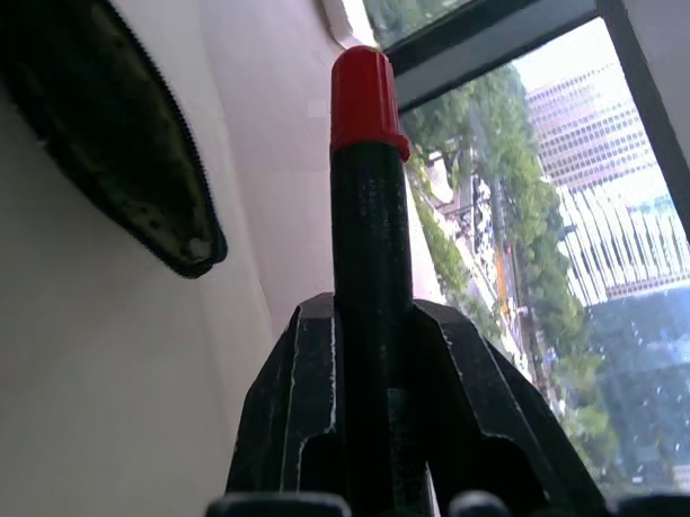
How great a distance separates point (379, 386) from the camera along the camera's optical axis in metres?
0.078

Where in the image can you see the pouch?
(108, 136)

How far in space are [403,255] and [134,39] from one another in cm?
13.4

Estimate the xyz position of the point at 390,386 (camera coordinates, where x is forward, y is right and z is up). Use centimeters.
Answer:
(7.8, 0.8, -2.3)

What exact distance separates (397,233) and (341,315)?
0.069ft

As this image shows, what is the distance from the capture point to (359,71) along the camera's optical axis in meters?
0.109

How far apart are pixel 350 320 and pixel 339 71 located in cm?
6.5

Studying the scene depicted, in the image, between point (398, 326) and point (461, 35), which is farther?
point (461, 35)

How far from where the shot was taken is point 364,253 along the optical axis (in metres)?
0.091

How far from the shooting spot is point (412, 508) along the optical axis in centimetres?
7.0

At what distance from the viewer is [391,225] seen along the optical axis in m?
0.094

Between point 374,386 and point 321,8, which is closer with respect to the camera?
point 374,386

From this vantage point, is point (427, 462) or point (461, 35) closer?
point (427, 462)

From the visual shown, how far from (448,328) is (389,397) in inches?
0.62

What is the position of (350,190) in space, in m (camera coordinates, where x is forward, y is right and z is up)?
(0.096, 0.001, 0.015)

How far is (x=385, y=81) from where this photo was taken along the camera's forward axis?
0.110 m

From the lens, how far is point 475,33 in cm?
90.1

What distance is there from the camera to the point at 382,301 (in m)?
0.087
